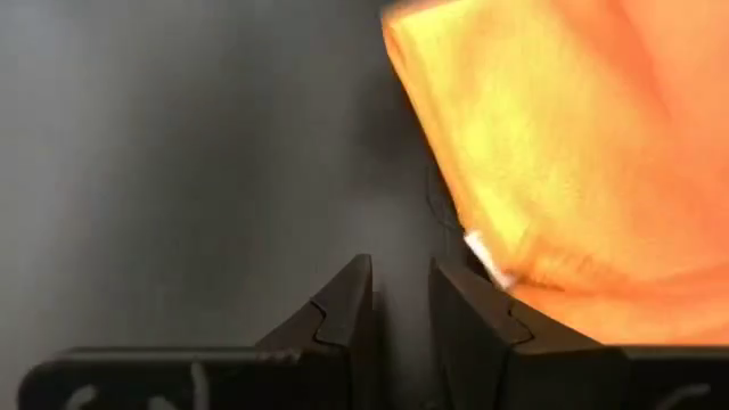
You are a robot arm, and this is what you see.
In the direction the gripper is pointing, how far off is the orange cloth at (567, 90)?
About 0.028 metres.
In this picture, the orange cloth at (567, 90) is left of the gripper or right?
The answer is right.
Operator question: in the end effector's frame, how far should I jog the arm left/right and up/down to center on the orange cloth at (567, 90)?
Move 0.055 metres right and 0.051 metres up.
